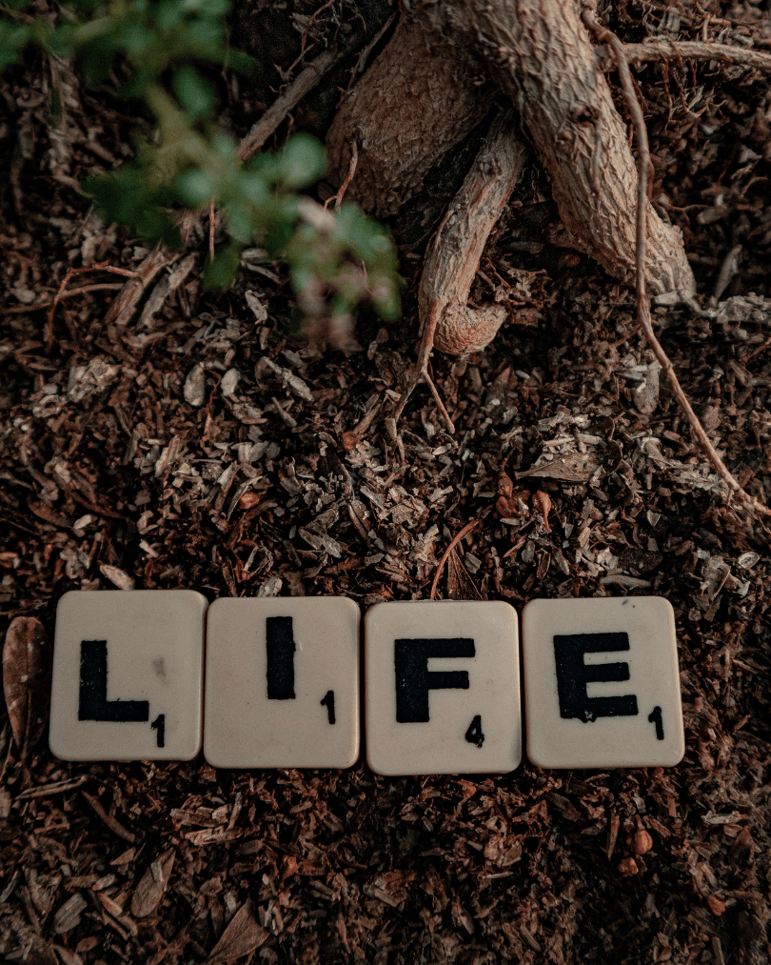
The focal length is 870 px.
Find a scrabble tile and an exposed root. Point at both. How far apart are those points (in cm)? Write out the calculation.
Scrabble tile: at (128, 674), depth ≈ 10.7 cm
Exposed root: at (465, 257), depth ≈ 10.7 cm
Offset across the image ≈ 6.6 cm
Depth offset = 10.7 - 10.7 = 0.0 cm
Straight-line distance = sqrt(offset across the image^2 + depth offset^2) = sqrt(6.6^2 + 0.0^2) = 6.6 cm
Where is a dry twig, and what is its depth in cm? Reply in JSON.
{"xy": [290, 99], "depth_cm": 11.1}
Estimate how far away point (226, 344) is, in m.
0.114
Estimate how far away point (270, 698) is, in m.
0.105
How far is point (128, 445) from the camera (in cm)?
11.3
